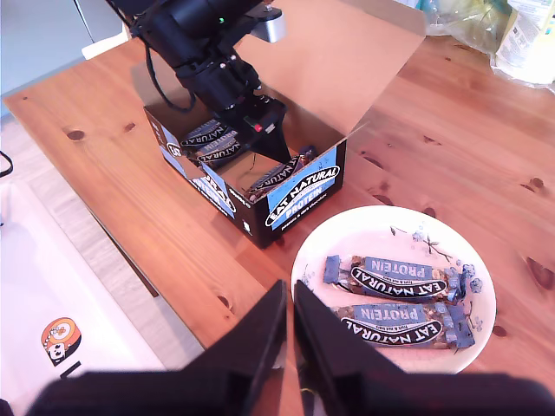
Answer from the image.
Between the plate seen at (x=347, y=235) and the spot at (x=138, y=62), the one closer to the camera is the plate seen at (x=347, y=235).
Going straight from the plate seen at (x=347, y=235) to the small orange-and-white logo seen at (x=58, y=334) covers 31.5 cm.
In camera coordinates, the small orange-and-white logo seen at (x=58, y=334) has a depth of 39.3 cm.
